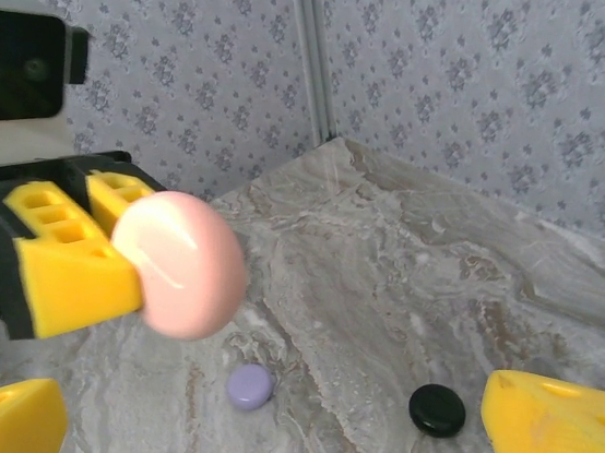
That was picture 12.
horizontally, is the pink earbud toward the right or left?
left
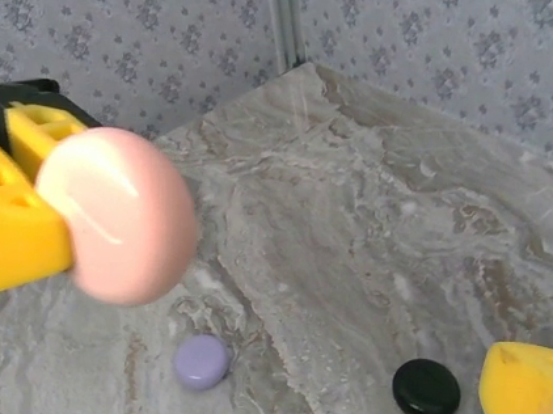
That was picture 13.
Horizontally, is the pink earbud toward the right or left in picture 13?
left
